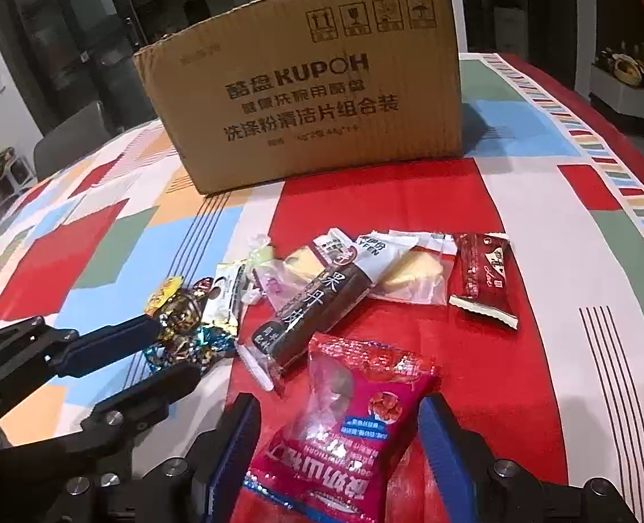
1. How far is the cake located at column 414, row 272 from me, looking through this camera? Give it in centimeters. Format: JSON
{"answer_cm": 17.7}
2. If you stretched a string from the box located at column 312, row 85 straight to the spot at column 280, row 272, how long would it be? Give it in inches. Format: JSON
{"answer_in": 5.3}
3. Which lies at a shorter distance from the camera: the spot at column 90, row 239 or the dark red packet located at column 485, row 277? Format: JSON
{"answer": "dark red packet located at column 485, row 277"}
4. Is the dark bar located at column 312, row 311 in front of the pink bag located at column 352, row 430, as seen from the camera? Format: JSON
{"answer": false}
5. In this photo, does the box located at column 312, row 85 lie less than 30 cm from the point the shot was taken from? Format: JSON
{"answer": true}
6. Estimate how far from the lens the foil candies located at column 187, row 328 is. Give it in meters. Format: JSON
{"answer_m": 0.186}
